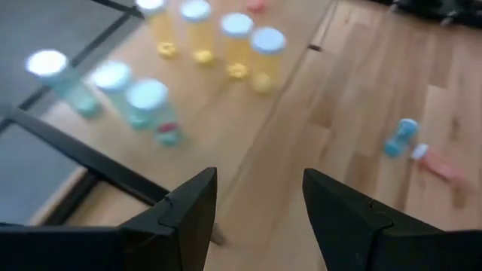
**Which direction, left or right, should a viewer glance to move from the smooth white cap at (147, 94) over to the bottle at (47, 64) in this picture?
1: left
2: right**
1

**With columns numbered from the right edge, is the column shift that would bring the bottle at (47, 64) to the centre positive or negative?
1: positive
2: negative**
2

**If you were aiming the camera, would you swing it left or right to put the smooth white cap at (147, 94) dead centre?
1: right
2: left**
2

